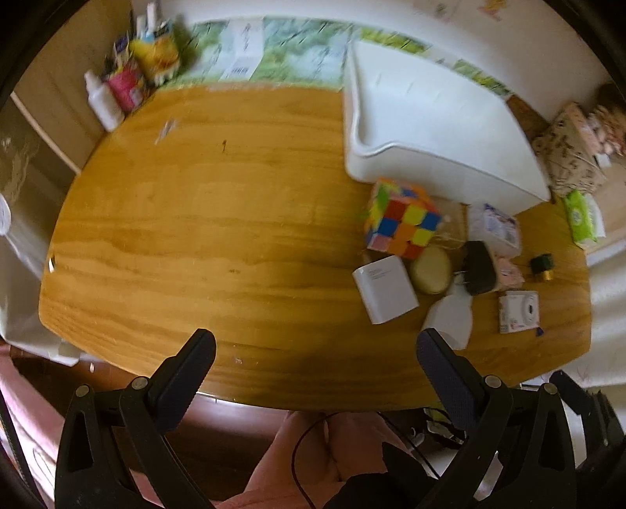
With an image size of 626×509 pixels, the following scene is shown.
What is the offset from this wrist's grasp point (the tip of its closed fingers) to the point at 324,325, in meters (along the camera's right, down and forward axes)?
(0.011, 0.025, 0.090)

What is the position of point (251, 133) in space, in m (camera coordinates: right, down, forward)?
(-0.080, -0.167, 0.274)

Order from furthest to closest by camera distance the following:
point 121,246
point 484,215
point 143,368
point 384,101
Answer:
point 384,101, point 484,215, point 121,246, point 143,368

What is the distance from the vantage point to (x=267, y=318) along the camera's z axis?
21.7cm

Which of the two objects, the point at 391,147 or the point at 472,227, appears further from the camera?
the point at 472,227

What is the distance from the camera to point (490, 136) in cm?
31.9

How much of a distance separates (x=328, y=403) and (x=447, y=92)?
506mm

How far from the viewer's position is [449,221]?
26.5 cm

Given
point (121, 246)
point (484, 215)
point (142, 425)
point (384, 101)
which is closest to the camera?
point (142, 425)

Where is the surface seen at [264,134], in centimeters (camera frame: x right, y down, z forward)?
(-6.3, -16.5, 27.5)

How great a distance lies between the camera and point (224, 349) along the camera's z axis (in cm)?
20.4

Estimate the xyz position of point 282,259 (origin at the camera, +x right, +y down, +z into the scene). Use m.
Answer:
(-0.030, -0.003, 0.234)

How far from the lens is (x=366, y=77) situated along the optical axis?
30.9cm

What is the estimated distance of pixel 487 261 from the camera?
0.700 ft

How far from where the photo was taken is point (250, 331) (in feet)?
0.70

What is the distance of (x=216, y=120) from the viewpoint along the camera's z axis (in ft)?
0.91

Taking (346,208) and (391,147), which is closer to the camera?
(391,147)

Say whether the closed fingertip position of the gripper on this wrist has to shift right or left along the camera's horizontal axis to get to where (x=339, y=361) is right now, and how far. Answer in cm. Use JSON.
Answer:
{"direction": "right", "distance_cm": 2.5}

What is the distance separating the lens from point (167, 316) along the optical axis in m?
0.20

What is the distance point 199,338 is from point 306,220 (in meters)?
0.18

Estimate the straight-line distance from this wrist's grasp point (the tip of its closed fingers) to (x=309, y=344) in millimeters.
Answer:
94

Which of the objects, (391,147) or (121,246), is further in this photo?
(121,246)

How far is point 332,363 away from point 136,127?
1.455 ft

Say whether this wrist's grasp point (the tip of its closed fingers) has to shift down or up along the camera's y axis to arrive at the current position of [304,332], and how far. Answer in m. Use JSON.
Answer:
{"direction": "down", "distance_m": 0.031}

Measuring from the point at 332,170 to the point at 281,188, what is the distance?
0.212 ft

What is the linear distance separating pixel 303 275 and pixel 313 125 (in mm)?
204

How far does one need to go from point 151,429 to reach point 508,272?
36.5 centimetres
